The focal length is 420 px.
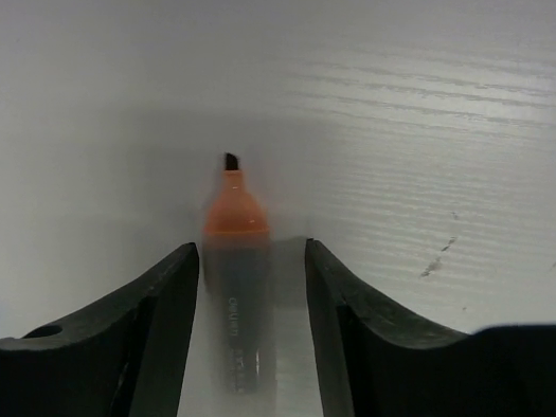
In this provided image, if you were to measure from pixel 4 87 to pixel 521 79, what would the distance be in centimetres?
17.8

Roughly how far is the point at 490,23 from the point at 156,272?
0.422ft

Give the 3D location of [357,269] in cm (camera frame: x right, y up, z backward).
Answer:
(2.8, -2.2, -15.0)

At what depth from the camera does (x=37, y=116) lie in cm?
14.7

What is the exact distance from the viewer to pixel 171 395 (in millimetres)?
110

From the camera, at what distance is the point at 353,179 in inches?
5.70

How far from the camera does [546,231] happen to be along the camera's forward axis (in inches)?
5.68

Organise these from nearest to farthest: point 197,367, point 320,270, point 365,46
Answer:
point 320,270 < point 365,46 < point 197,367

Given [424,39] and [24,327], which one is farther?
[24,327]

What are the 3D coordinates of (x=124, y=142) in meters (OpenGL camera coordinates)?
(-0.055, 0.024, -0.147)

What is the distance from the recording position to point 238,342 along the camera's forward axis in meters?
0.15

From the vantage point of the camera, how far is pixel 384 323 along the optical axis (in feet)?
0.26

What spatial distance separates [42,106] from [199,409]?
0.422 feet

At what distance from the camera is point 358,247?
0.15 meters

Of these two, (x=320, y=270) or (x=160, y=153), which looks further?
(x=160, y=153)

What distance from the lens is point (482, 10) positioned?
0.13 m

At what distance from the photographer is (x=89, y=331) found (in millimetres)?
73

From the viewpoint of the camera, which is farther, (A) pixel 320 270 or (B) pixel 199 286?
(B) pixel 199 286

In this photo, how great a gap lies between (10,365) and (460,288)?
14.1 cm

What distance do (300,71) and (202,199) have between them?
0.06 m

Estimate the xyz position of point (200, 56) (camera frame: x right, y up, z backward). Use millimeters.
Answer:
(-26, 52, -140)

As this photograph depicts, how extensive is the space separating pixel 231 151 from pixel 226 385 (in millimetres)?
89

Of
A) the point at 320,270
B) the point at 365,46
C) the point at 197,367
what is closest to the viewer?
the point at 320,270
